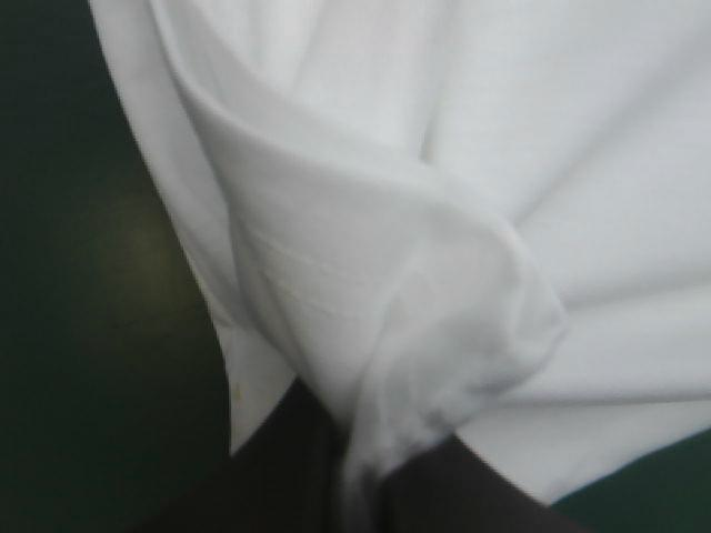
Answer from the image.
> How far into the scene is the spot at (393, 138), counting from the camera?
0.128 meters or so.
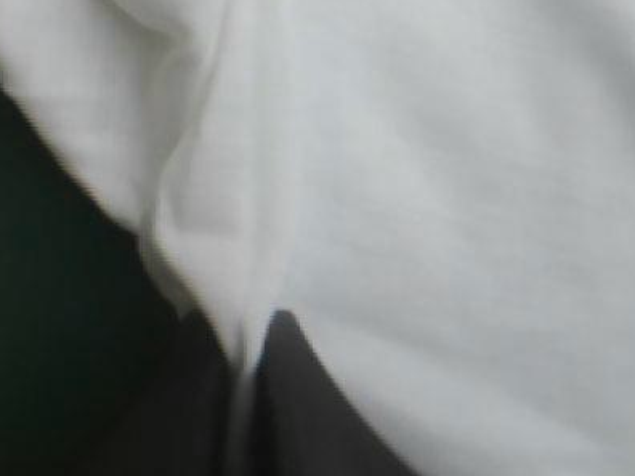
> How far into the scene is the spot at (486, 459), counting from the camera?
0.132 meters or so.
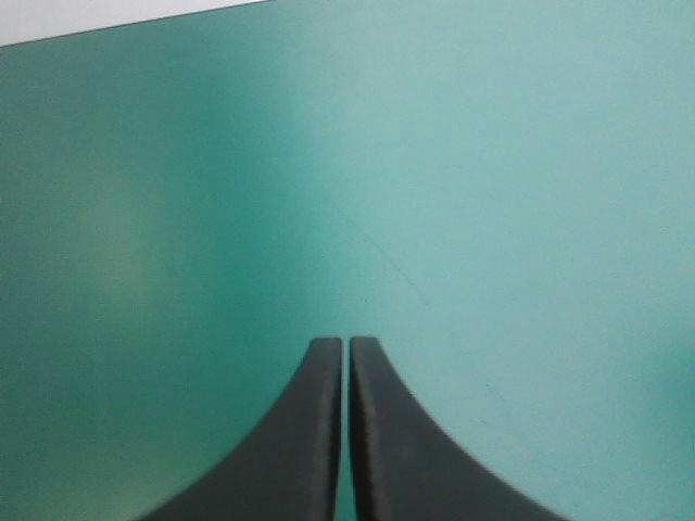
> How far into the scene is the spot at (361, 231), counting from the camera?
0.417 meters or so.
